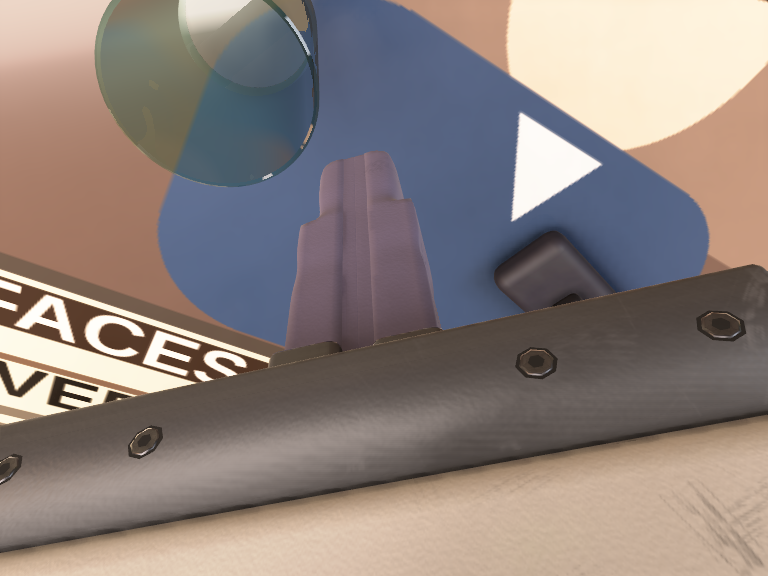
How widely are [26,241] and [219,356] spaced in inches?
5.90

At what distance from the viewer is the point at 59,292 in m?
0.35

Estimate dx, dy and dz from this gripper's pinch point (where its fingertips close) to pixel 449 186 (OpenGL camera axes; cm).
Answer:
(4.6, 3.2, -16.4)

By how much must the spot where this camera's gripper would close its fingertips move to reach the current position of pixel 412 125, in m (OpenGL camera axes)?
(0.022, 0.062, -0.138)

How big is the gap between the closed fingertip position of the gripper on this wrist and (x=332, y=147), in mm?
154

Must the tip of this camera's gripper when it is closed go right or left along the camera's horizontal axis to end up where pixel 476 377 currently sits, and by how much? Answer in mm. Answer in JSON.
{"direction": "right", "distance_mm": 17}

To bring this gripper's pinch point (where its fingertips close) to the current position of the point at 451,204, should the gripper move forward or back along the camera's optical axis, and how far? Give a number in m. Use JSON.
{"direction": "forward", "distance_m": 0.173}

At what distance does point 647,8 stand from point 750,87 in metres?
0.08

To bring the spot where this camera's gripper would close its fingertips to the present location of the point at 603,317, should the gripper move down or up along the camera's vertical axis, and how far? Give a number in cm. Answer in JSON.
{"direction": "down", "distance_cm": 3.4}

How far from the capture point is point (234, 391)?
0.226 ft

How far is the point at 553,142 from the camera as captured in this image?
29.9 centimetres

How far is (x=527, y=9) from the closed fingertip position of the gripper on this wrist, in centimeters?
16.7

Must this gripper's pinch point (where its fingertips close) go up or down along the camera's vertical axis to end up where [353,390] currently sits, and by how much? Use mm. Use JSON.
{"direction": "down", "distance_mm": 43}

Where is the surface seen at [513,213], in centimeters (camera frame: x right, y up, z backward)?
(8.4, 4.8, -32.9)

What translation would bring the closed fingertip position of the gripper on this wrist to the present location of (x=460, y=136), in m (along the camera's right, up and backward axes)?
(0.050, 0.057, -0.144)

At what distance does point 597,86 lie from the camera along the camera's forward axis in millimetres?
279

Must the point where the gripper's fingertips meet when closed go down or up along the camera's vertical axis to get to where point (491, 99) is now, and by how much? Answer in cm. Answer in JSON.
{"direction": "up", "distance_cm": 7.4}

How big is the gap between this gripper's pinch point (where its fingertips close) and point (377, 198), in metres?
0.03

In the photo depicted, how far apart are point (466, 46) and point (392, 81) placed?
41mm

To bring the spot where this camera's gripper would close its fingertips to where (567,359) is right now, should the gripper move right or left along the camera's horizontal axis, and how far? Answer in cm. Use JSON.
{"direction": "right", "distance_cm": 2.7}
